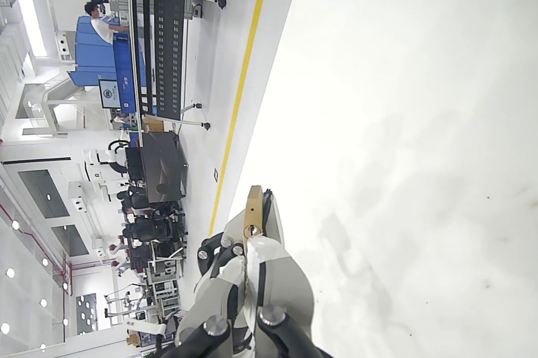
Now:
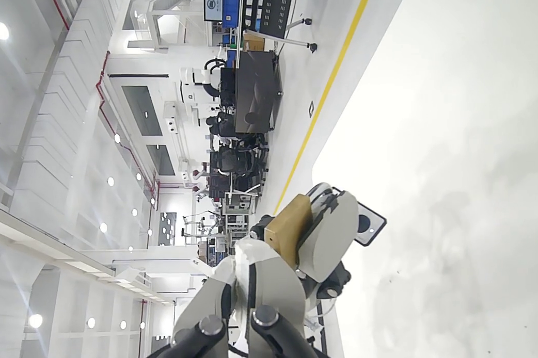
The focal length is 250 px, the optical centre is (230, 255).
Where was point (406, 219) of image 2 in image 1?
[316, 248]
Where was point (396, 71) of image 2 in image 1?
[275, 136]
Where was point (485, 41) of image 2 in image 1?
[336, 102]
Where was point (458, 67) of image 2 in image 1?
[320, 125]
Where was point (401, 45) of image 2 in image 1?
[275, 116]
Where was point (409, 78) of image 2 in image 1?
[286, 139]
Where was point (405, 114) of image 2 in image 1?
[290, 166]
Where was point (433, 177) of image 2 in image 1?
[326, 210]
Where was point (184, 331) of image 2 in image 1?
on the gripper
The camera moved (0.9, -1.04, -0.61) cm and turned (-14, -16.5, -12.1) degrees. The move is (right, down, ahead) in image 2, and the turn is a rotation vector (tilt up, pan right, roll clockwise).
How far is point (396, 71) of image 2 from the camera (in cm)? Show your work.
Same point in image 1: (275, 136)
Lens distortion: too large to triangulate
Depth ≈ 34.5 cm
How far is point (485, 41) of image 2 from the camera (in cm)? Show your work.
Same point in image 1: (336, 102)
Lens distortion: too large to triangulate
Depth ≈ 21.4 cm
